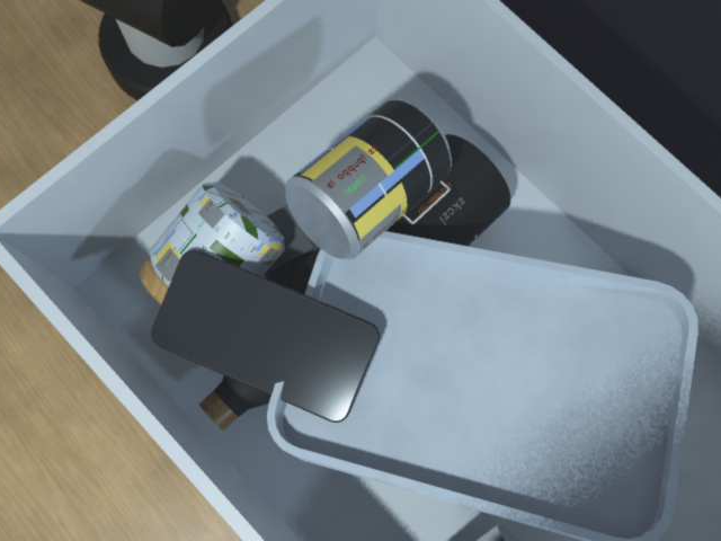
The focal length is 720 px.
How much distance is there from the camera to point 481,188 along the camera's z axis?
0.604 meters

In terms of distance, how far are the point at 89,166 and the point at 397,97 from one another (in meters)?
0.318

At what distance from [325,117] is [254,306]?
0.252 metres

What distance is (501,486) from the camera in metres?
0.489

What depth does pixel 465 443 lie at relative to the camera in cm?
50.4

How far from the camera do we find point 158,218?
2.198ft

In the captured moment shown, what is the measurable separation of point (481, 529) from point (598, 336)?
0.692 feet

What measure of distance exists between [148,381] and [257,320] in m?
0.121

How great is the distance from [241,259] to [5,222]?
0.165 meters

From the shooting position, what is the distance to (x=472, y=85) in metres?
0.652

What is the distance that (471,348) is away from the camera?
20.82 inches

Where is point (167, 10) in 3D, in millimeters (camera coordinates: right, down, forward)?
(-150, -202, 558)

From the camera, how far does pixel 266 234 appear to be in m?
0.554

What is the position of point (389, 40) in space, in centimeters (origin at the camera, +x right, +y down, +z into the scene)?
(2.8, -22.8, 71.2)

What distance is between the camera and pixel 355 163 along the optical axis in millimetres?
500

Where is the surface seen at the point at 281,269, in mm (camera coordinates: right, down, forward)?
(-69, 0, 628)

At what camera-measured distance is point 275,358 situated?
52.5 cm
